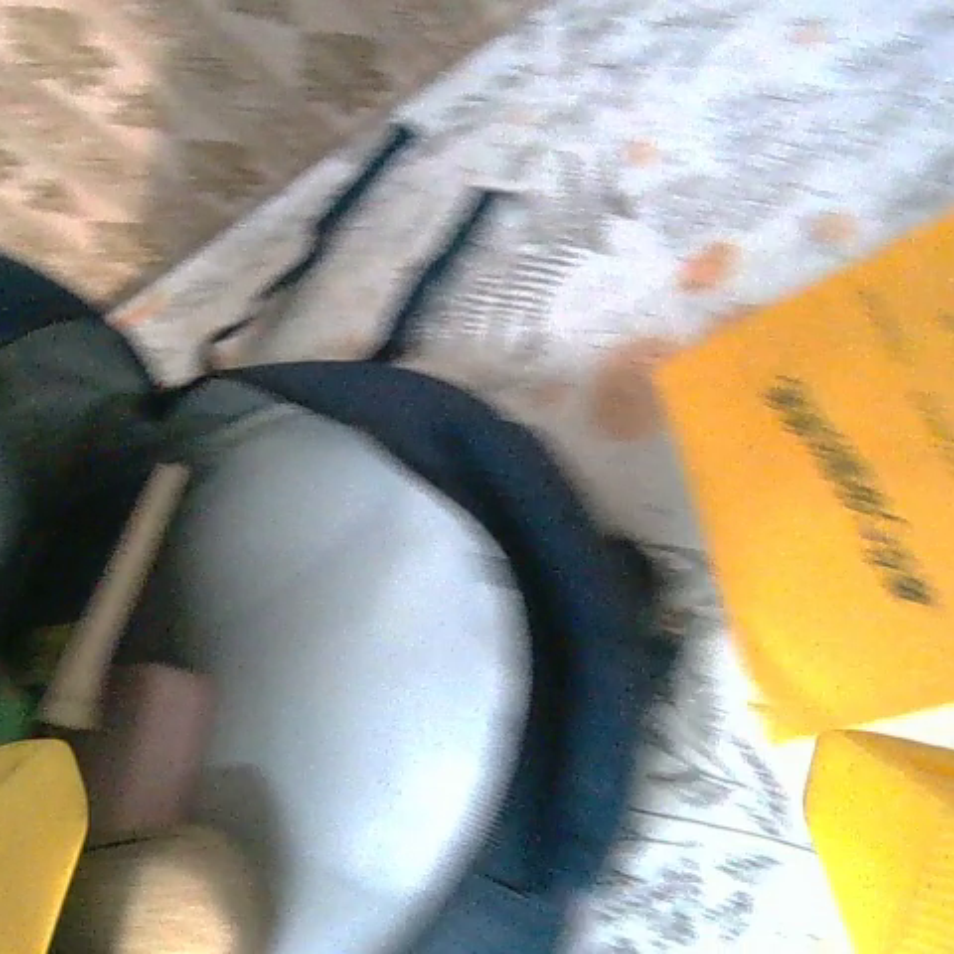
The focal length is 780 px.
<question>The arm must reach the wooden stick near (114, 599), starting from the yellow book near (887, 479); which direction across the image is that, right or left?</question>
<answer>Left</answer>
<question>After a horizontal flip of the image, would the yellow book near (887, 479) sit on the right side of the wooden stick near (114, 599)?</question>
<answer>No</answer>
